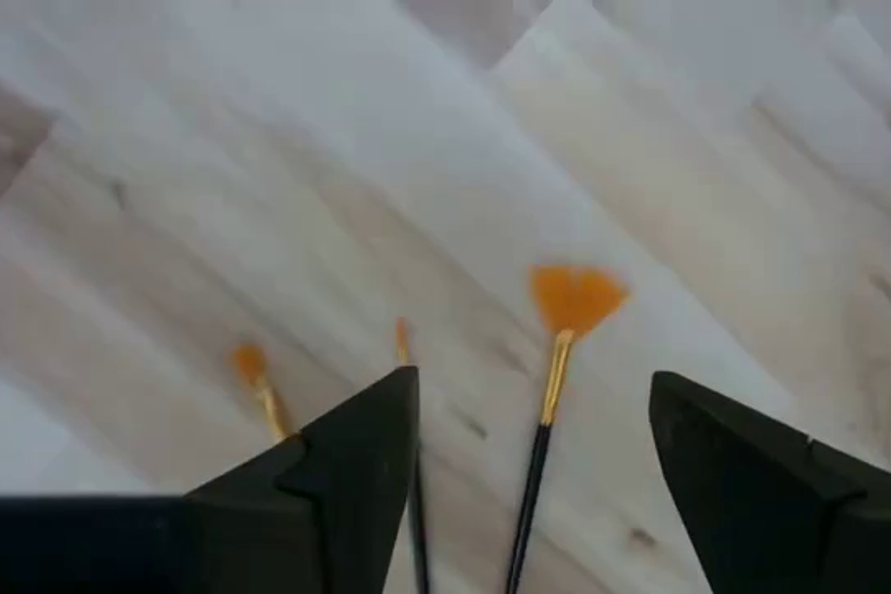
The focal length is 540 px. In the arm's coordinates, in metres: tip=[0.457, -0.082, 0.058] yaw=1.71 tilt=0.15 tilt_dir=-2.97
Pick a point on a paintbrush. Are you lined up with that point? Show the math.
Paintbrush: at (579, 296)
Where the gripper would land: (522, 312)
Gap right in the picture ≈ 0.019 m
Gap up in the picture ≈ 0.005 m
Picture right, in the arm's axes = (cos(yaw), sin(yaw)) = (cos(1.71), sin(1.71)) = (-0.139, 0.990)
Picture up, in the arm's axes = (-sin(yaw), cos(yaw)) = (-0.990, -0.139)
Move = gap right × picture right + gap up × picture up = 0.019 × (-0.139, 0.990) + 0.005 × (-0.990, -0.139) = (-0.008, 0.018) m
Goal = tip + move = (0.457, -0.082) + (-0.008, 0.018) = (0.449, -0.064) m
Length of the move = √((-0.008)² + 0.018²) = 0.01970 m
Lined up (within 0.02 m)? 0.01970 < 0.02, so yes
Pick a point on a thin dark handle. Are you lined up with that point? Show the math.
Thin dark handle: at (540, 451)
Where the gripper would land: (522, 312)
Gap right in the picture ≈ 0.007 m
Gap up in the picture ≈ -0.049 m
Picture right, in the arm's axes = (cos(yaw), sin(yaw)) = (cos(1.71), sin(1.71)) = (-0.139, 0.990)
Picture up, in the arm's axes = (-sin(yaw), cos(yaw)) = (-0.990, -0.139)
Move = gap right × picture right + gap up × picture up = 0.007 × (-0.139, 0.990) + (-0.049) × (-0.990, -0.139) = (0.048, 0.014) m
Goal = tip + move = (0.457, -0.082) + (0.048, 0.014) = (0.505, -0.068) m
Length of the move = √(0.048² + 0.014²) = 0.050 m
Lined up (within 0.02 m)? 0.050 ≥ 0.02, so no
